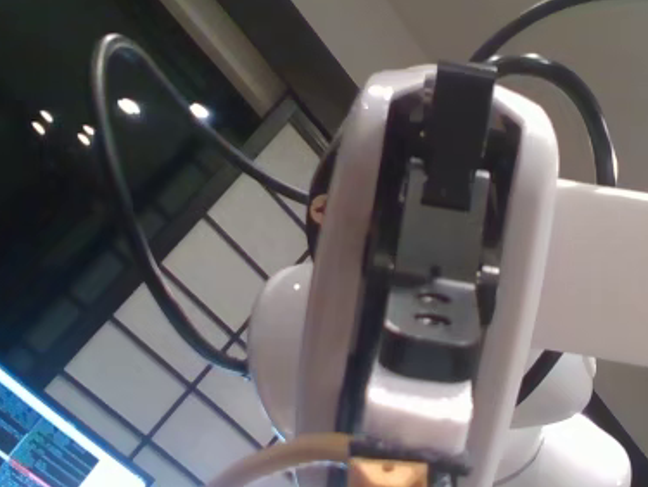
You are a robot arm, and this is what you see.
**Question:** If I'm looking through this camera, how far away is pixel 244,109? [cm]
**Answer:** 318.7 cm

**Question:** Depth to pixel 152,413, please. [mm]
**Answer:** 2560 mm

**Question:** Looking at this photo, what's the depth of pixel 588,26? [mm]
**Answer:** 2328 mm

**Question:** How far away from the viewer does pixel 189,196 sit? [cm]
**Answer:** 299.4 cm

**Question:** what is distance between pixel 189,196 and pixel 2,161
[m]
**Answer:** 0.484 m

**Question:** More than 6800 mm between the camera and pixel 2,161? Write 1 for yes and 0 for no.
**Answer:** 0

